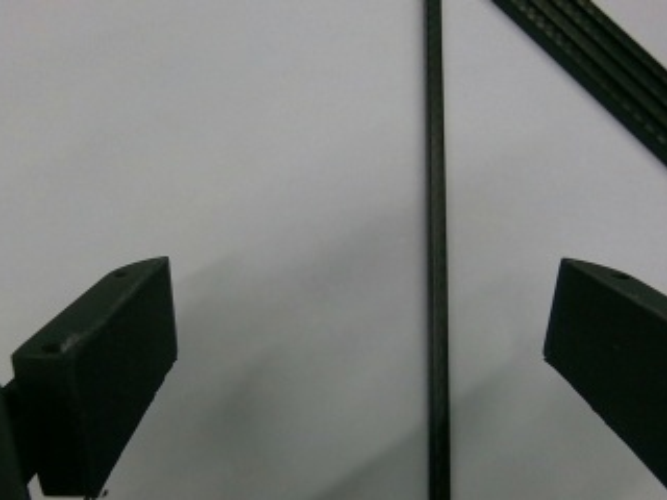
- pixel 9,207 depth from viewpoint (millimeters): 137
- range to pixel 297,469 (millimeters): 110
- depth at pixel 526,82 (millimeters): 156
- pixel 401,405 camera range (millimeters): 117
